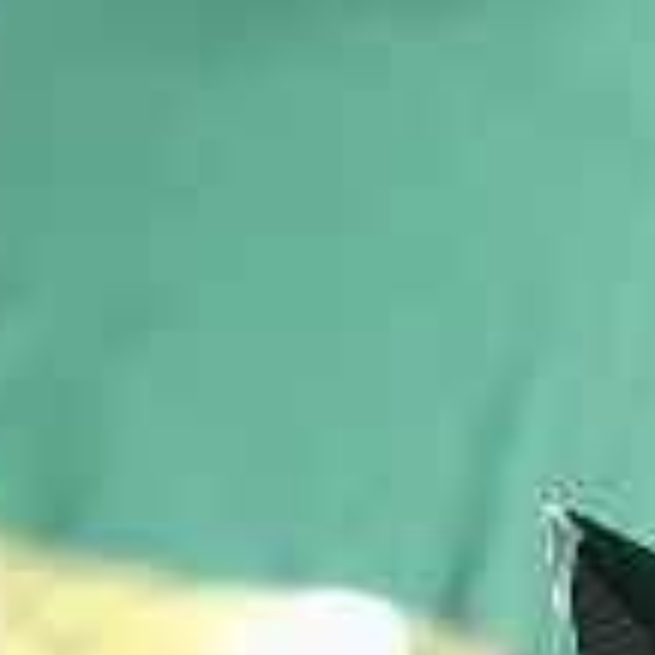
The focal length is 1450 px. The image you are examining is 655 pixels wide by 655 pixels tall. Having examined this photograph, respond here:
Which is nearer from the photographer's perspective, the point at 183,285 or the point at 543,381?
the point at 183,285

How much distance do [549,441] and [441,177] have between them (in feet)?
0.397

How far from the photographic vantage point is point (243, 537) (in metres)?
0.360

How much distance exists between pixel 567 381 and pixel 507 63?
0.390ft

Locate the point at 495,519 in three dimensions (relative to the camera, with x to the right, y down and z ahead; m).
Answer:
(0.051, 0.059, 0.444)

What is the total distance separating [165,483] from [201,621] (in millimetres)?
48

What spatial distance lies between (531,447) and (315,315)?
122 mm

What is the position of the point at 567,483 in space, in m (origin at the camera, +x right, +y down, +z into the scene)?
(0.077, 0.050, 0.468)

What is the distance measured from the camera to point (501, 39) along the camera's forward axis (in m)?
0.357

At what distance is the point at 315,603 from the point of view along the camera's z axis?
39.3cm

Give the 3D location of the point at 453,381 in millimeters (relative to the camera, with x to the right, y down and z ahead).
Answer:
(35, 15, 400)

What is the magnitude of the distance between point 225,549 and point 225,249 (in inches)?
3.23

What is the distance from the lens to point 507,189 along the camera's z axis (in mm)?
384

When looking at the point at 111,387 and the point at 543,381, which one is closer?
the point at 111,387

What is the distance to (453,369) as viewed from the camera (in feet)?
1.308

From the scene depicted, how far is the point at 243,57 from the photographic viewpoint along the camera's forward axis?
300 mm

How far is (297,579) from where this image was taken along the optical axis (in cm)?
38.3

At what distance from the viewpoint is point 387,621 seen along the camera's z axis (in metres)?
0.423

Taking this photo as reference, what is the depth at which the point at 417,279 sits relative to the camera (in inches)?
14.62

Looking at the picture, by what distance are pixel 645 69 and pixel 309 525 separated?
0.157 metres
